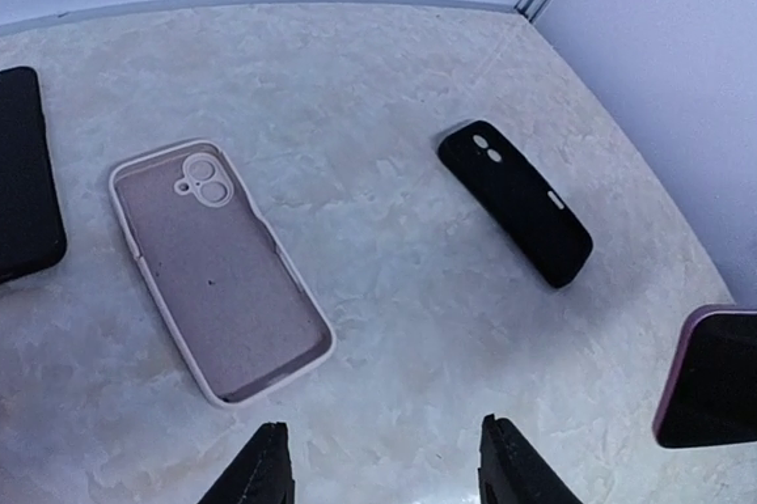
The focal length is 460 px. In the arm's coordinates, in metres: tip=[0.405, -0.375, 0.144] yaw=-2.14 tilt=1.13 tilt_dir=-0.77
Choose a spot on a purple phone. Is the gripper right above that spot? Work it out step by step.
Purple phone: at (732, 382)
Going straight down, the gripper lands at: (274, 474)
Error right in the image: about 0.161 m
Error up in the image: about 0.013 m
Image right, in the arm's axes = (cos(yaw), sin(yaw)) = (cos(-2.14), sin(-2.14)) = (-0.539, -0.842)
Image up, in the arm's axes = (-sin(yaw), cos(yaw)) = (0.842, -0.539)
Move = error right * image right + error up * image up = 0.161 * (-0.539, -0.842) + 0.013 * (0.842, -0.539) = (-0.076, -0.143) m
Goal = tip + move = (0.405, -0.375) + (-0.076, -0.143) = (0.329, -0.518) m
Length of the move = sqrt((-0.076)^2 + (-0.143)^2) = 0.162 m
Lined up (within 0.02 m)? 0.162 >= 0.02, so no
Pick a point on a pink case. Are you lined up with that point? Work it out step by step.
Pink case: at (245, 322)
Going straight down, the gripper lands at: (274, 474)
Error right in the image: about -0.022 m
Error up in the image: about 0.076 m
Image right, in the arm's axes = (cos(yaw), sin(yaw)) = (cos(-2.14), sin(-2.14)) = (-0.539, -0.842)
Image up, in the arm's axes = (-sin(yaw), cos(yaw)) = (0.842, -0.539)
Move = error right * image right + error up * image up = -0.022 * (-0.539, -0.842) + 0.076 * (0.842, -0.539) = (0.076, -0.022) m
Goal = tip + move = (0.405, -0.375) + (0.076, -0.022) = (0.481, -0.397) m
Length of the move = sqrt(0.076^2 + (-0.022)^2) = 0.079 m
Lined up (within 0.02 m)? 0.079 >= 0.02, so no
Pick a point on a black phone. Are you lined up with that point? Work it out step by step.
Black phone: at (13, 237)
Going straight down, the gripper lands at: (274, 474)
Error right in the image: about -0.155 m
Error up in the image: about 0.088 m
Image right, in the arm's axes = (cos(yaw), sin(yaw)) = (cos(-2.14), sin(-2.14)) = (-0.539, -0.842)
Image up, in the arm's axes = (-sin(yaw), cos(yaw)) = (0.842, -0.539)
Move = error right * image right + error up * image up = -0.155 * (-0.539, -0.842) + 0.088 * (0.842, -0.539) = (0.158, 0.083) m
Goal = tip + move = (0.405, -0.375) + (0.158, 0.083) = (0.563, -0.292) m
Length of the move = sqrt(0.158^2 + 0.083^2) = 0.178 m
Lined up (within 0.02 m)? 0.178 >= 0.02, so no
